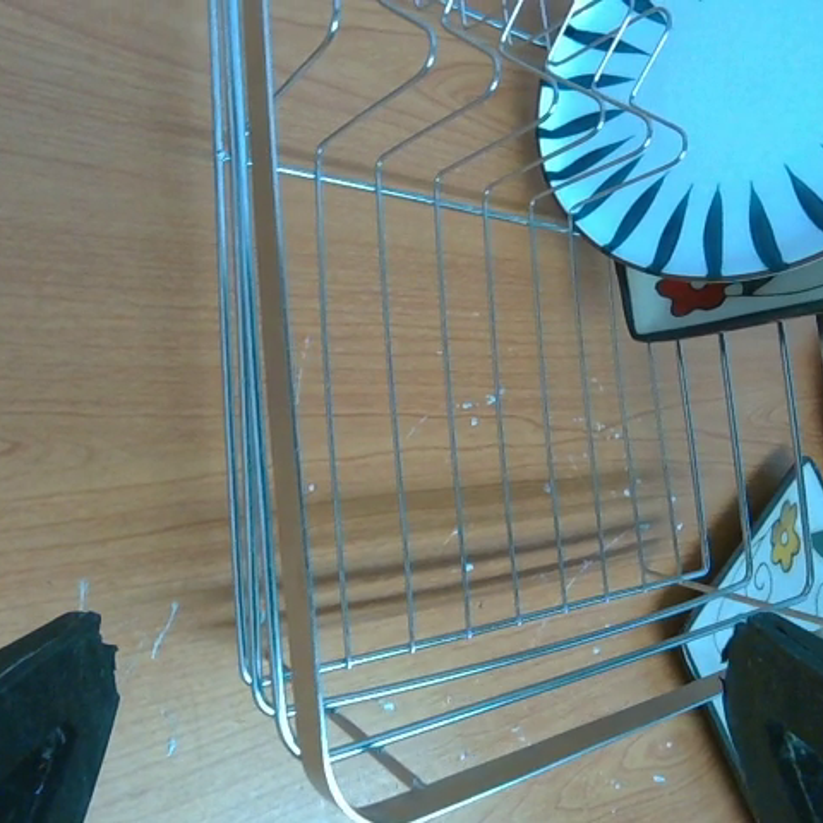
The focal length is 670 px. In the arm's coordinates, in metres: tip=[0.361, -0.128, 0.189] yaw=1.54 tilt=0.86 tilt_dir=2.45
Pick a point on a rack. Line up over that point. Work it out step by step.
Rack: pixel (487, 523)
Going straight down, the gripper lands at: (134, 596)
Offset right in the image ~ 0.165 m
Offset up in the image ~ 0.029 m
Image right, in the arm's axes = (cos(yaw), sin(yaw)) = (cos(1.54), sin(1.54)) = (0.031, 1.000)
Image up, in the arm's axes = (-sin(yaw), cos(yaw)) = (-1.000, 0.031)
Move = offset right * image right + offset up * image up = 0.165 * (0.031, 1.000) + 0.029 * (-1.000, 0.031) = (-0.024, 0.166) m
Goal = tip + move = (0.361, -0.128) + (-0.024, 0.166) = (0.337, 0.038) m
Distance to move = sqrt((-0.024)**2 + 0.166**2) = 0.168 m
Lined up before the move (within 0.02 m)? 0.168 >= 0.02, so no
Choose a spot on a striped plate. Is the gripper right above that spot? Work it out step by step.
Striped plate: pixel (818, 110)
Going straight down, the gripper lands at: (134, 596)
Offset right in the image ~ 0.251 m
Offset up in the image ~ 0.213 m
Image right, in the arm's axes = (cos(yaw), sin(yaw)) = (cos(1.54), sin(1.54)) = (0.031, 1.000)
Image up, in the arm's axes = (-sin(yaw), cos(yaw)) = (-1.000, 0.031)
Move = offset right * image right + offset up * image up = 0.251 * (0.031, 1.000) + 0.213 * (-1.000, 0.031) = (-0.205, 0.258) m
Goal = tip + move = (0.361, -0.128) + (-0.205, 0.258) = (0.156, 0.130) m
Distance to move = sqrt((-0.205)**2 + 0.258**2) = 0.330 m
Lined up (within 0.02 m)? 0.330 >= 0.02, so no
